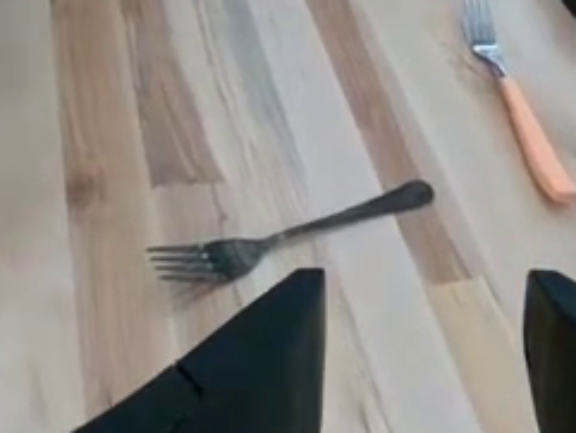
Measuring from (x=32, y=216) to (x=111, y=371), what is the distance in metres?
0.097

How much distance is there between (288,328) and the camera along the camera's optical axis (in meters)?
0.085

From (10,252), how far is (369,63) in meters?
0.263

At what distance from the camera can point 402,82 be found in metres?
0.516

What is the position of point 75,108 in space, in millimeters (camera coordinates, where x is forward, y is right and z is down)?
(453, -121, -62)

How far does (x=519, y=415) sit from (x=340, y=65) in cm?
25.8

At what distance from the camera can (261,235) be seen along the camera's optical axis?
0.417m

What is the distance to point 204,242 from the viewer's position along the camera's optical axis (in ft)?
1.340

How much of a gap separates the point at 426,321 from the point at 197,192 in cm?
14.1

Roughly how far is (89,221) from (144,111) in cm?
8.7

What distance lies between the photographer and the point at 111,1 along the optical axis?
52.0cm

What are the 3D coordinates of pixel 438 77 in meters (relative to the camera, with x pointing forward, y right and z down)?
(0.527, 0.105, -0.096)

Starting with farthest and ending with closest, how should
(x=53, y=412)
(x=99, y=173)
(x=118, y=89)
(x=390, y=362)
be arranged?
(x=118, y=89) → (x=99, y=173) → (x=390, y=362) → (x=53, y=412)

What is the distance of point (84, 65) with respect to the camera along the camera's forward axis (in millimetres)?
478

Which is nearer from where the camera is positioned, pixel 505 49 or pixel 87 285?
pixel 87 285

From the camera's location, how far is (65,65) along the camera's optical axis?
0.475 meters

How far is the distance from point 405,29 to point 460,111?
0.287 feet

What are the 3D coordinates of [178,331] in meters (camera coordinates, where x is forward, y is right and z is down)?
(0.374, -0.051, 0.053)

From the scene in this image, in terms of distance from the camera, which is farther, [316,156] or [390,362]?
[316,156]

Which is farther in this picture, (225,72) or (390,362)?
(225,72)

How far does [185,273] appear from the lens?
0.394 m

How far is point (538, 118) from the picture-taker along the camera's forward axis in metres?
0.518

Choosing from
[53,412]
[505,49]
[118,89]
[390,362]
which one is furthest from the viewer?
[505,49]
